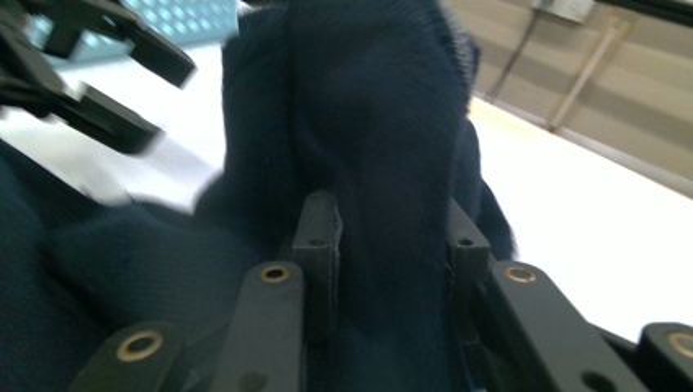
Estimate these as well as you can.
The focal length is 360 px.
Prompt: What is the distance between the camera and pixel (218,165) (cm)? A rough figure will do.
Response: Approx. 27 centimetres.

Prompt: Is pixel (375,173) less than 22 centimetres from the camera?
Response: Yep.

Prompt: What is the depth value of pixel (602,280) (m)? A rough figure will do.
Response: Approx. 0.24 metres.

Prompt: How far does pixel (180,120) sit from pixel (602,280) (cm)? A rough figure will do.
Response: Approx. 35 centimetres.

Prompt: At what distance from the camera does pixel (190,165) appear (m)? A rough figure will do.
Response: Approx. 0.26 metres.

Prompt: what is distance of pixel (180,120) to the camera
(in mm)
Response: Approx. 304 millimetres.

